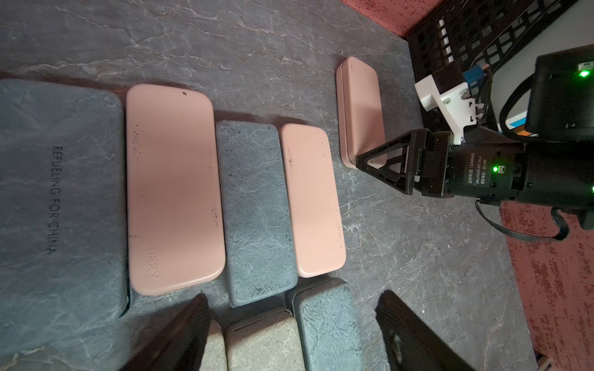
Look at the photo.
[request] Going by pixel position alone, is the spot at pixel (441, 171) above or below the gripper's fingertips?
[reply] The spot at pixel (441, 171) appears above the gripper's fingertips in the camera image.
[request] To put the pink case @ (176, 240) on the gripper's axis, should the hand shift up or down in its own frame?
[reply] In the gripper's frame, pointing straight at the pink case @ (176, 240) requires the gripper to move down.
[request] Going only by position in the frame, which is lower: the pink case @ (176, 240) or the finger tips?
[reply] In the frame, the finger tips appear lower than the pink case @ (176, 240).
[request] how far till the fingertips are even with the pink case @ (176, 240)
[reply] Along the tool axis, the pink case @ (176, 240) sits beyond the tool tip by 6.7 cm.
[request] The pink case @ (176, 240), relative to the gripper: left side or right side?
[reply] The pink case @ (176, 240) is positioned to the gripper's left.
